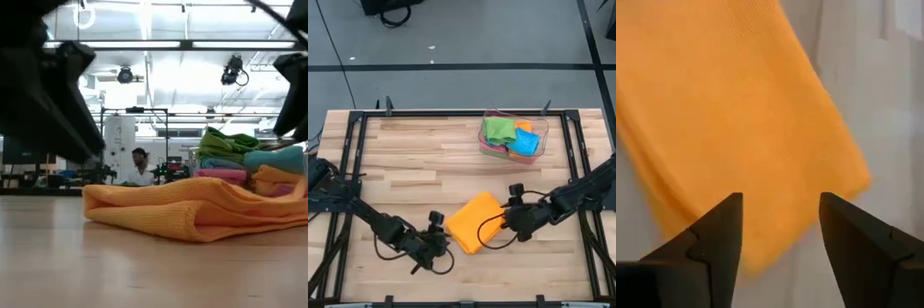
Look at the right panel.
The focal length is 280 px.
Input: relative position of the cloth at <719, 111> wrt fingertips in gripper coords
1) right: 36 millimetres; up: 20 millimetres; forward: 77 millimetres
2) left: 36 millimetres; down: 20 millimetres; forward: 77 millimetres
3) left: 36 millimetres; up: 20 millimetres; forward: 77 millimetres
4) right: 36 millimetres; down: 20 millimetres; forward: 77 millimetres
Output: 3)
